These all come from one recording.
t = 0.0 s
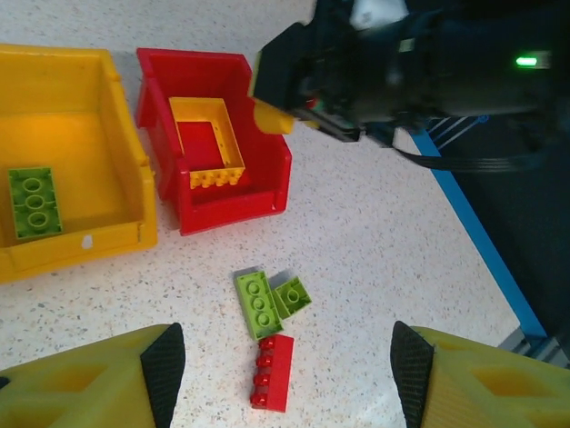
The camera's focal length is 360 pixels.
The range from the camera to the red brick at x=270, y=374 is 31.1 cm.
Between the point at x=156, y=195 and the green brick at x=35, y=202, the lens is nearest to the green brick at x=35, y=202.
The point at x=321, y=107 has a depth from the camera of 21.4 cm.
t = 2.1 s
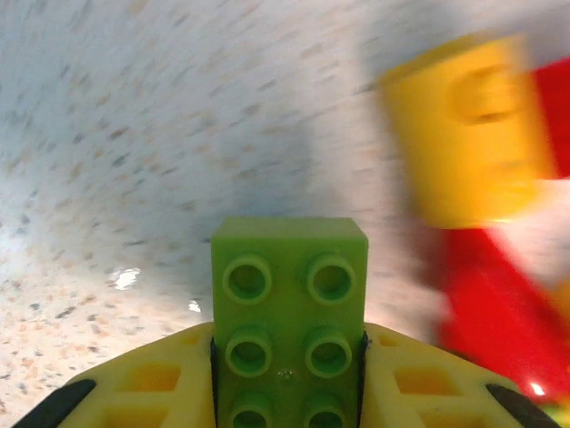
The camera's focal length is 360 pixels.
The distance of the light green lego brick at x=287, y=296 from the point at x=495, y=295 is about 5.4 cm.
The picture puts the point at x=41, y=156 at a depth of 11.0 cm.
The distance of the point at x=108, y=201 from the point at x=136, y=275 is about 2.6 cm.
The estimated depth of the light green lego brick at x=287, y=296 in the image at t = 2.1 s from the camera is 7.4 cm.
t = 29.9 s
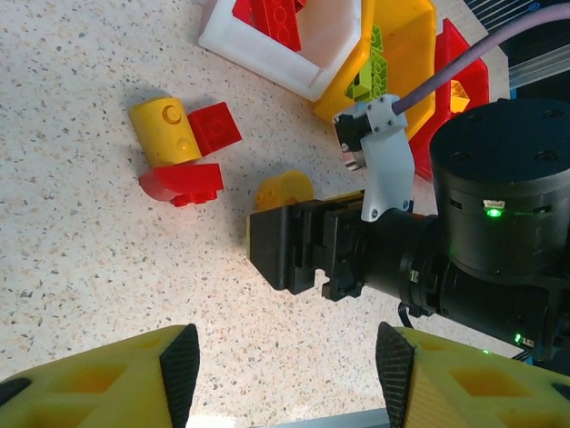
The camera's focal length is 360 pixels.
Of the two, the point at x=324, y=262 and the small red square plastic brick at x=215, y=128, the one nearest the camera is the point at x=324, y=262.
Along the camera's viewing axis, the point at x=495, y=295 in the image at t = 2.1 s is 8.9 cm out.
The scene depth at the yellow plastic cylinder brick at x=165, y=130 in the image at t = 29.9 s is 23.2 cm.
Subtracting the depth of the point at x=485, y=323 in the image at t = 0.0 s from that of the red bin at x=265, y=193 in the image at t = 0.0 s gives -13.6 cm.
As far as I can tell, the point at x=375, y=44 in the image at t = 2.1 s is 11.0 cm from the camera.
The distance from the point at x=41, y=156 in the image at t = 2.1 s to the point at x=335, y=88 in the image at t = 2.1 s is 9.5 cm.
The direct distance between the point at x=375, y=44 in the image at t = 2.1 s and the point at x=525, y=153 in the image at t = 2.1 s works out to 5.4 cm.
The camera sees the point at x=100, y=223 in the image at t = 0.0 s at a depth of 32.6 cm.
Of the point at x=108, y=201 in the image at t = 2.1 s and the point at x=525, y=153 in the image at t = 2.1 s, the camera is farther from the point at x=108, y=201 in the image at t = 2.1 s.
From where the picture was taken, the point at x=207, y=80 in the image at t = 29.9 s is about 29.0 cm away.
